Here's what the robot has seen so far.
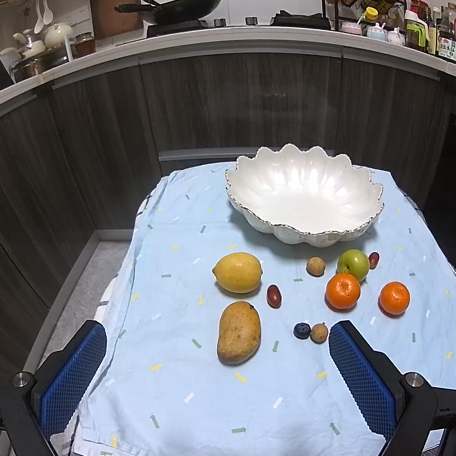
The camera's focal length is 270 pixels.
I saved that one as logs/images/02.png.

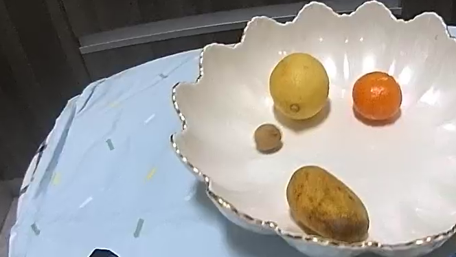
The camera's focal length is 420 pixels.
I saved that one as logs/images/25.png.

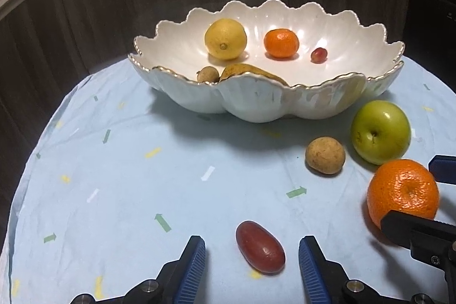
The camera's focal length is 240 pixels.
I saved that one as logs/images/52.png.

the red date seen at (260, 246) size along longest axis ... 1.3 inches
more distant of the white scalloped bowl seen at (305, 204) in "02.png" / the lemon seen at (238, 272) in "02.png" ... The white scalloped bowl
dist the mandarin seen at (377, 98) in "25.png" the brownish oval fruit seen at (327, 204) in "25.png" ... 5.3 inches
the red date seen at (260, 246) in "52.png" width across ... 0.7 inches
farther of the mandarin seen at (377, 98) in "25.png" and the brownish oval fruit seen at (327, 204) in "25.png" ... The mandarin
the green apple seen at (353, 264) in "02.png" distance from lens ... 13.2 inches
